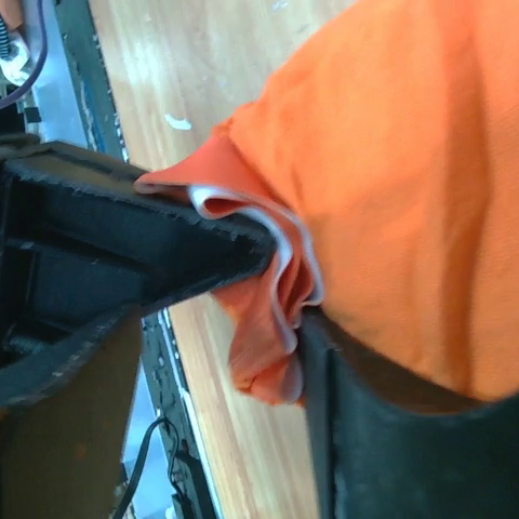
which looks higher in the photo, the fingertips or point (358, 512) the fingertips
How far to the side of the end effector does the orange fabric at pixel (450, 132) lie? 4.6cm to the right
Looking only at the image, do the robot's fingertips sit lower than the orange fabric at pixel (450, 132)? yes
